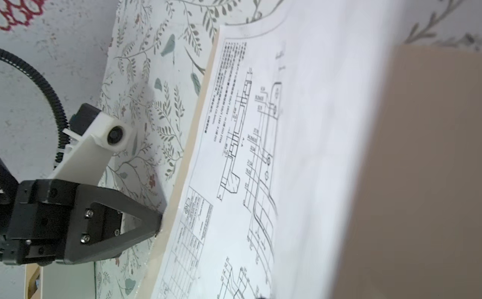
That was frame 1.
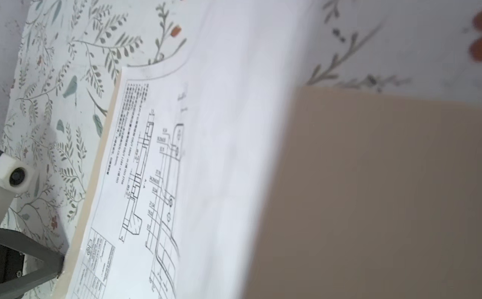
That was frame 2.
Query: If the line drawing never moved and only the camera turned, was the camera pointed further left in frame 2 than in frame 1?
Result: No
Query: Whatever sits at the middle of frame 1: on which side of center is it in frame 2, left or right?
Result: Left
